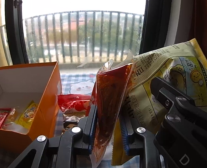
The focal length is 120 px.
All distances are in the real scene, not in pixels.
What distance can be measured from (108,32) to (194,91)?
0.574 meters

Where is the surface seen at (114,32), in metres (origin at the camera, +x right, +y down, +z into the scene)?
(0.060, -0.283, 0.580)

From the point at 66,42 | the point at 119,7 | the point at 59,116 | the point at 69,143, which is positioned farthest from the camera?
the point at 66,42

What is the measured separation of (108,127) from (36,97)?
1.053 ft

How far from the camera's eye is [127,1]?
482mm

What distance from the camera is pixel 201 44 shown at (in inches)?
14.54

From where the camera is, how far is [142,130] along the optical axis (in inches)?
2.92

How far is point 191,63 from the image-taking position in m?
0.091

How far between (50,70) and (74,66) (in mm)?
382

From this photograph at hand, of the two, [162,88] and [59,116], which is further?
[59,116]

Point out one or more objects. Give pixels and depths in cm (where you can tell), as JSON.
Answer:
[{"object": "red pouch", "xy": [110, 98], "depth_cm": 9.9}, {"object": "orange box", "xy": [18, 98], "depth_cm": 31.7}, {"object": "window", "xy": [84, 4]}]

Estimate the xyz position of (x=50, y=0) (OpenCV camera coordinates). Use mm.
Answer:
(-276, -419, 427)

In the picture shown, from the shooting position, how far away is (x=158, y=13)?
1.558ft

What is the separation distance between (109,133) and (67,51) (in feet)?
1.970

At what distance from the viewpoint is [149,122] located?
105 millimetres

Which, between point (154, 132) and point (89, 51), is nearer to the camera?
point (154, 132)

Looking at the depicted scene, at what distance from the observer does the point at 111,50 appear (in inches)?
25.42

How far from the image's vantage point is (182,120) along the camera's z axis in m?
0.048
